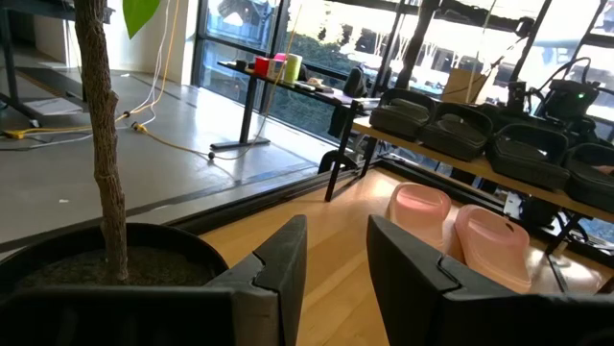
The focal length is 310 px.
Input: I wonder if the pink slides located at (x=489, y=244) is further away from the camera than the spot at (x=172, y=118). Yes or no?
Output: No.
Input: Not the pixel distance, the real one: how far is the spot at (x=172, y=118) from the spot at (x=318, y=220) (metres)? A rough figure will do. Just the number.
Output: 3.50
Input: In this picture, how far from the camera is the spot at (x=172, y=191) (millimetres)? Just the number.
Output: 2160
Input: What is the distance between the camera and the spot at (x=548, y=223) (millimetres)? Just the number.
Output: 646
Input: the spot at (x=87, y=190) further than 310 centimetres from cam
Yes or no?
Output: No.
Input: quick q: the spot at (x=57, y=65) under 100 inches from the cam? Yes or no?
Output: No.
